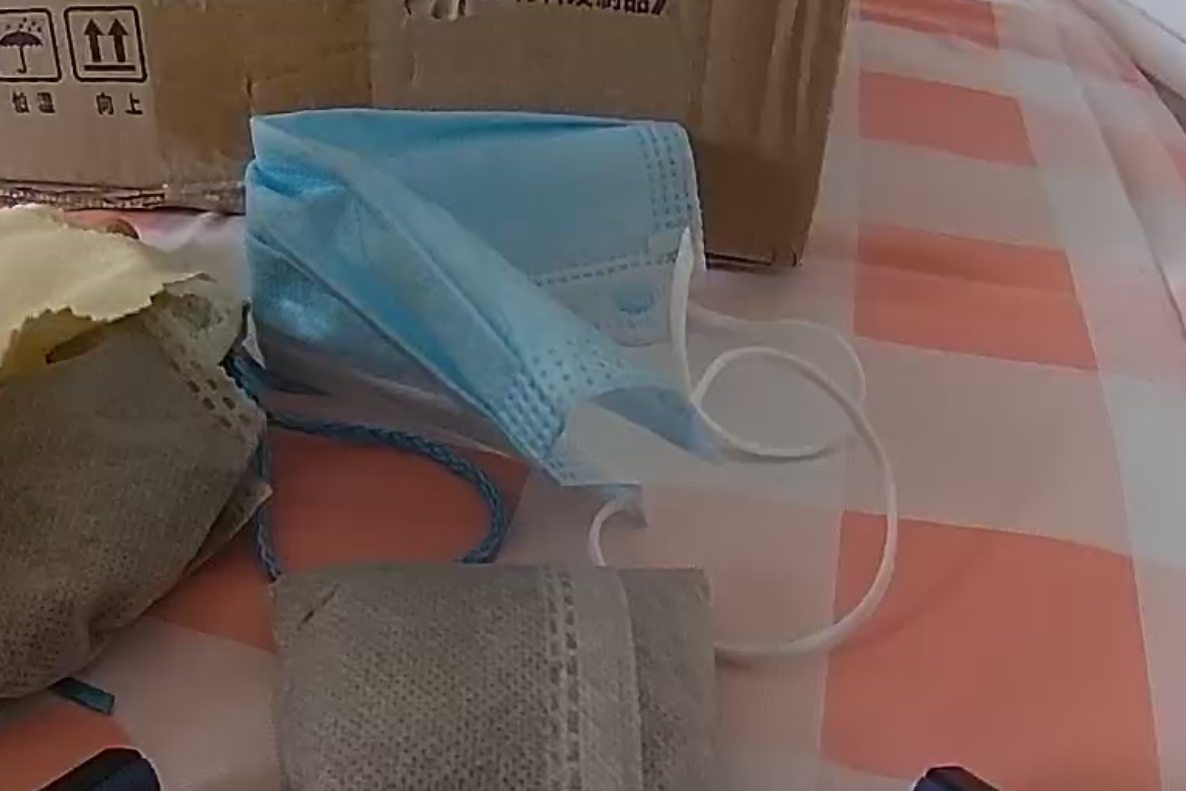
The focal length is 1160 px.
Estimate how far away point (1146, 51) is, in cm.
43.2
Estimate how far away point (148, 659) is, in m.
0.166
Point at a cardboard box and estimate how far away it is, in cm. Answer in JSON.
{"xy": [81, 24], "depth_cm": 23.4}
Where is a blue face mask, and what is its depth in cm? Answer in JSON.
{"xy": [486, 262], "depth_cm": 16.1}
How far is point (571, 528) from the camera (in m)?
0.192
